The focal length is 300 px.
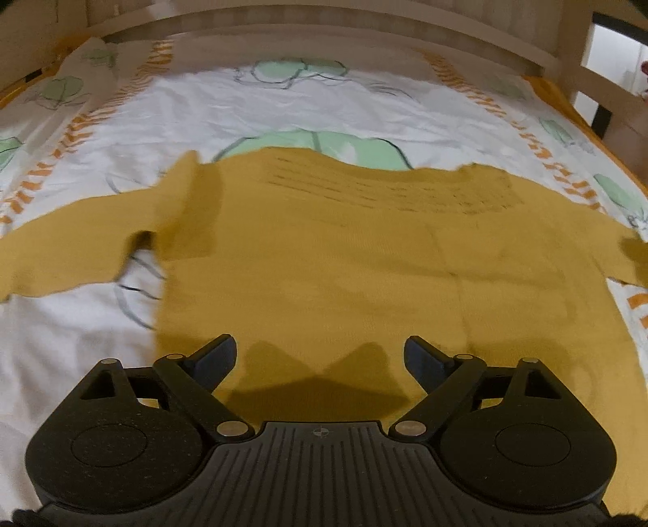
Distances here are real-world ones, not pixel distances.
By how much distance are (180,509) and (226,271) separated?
0.173 m

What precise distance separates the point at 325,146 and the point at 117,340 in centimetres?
27.3

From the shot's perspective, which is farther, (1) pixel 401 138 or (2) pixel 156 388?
(1) pixel 401 138

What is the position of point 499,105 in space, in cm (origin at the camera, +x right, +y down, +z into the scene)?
(42.3, -39.3, 54.4)

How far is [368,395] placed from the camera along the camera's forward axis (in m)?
0.147

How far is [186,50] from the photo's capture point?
637 mm

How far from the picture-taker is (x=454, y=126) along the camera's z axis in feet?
1.326

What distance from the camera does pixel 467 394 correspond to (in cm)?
7.3

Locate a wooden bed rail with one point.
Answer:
(324, 8)

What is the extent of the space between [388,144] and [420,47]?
0.770 m

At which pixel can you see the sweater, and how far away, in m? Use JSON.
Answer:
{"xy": [324, 251], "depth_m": 0.214}

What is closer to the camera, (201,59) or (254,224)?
(254,224)

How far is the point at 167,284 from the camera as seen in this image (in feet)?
0.610

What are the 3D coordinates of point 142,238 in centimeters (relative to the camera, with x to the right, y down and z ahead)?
(-14.1, -2.6, 20.7)

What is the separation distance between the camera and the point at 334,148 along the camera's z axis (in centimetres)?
30.9

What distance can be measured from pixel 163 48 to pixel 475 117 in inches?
34.42

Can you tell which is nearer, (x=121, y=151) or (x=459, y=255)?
(x=459, y=255)

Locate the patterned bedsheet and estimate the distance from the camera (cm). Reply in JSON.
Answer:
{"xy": [283, 106], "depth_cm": 41.2}

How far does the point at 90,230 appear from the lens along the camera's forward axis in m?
0.209

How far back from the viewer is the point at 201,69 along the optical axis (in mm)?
583
